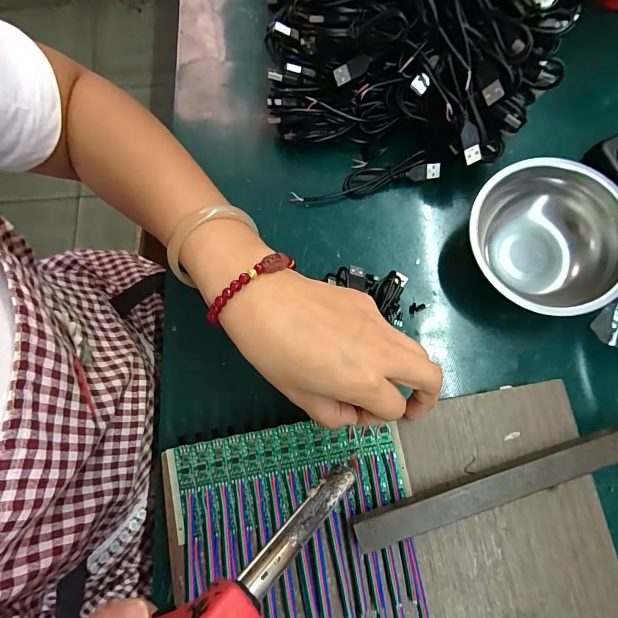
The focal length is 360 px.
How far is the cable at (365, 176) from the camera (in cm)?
32.1
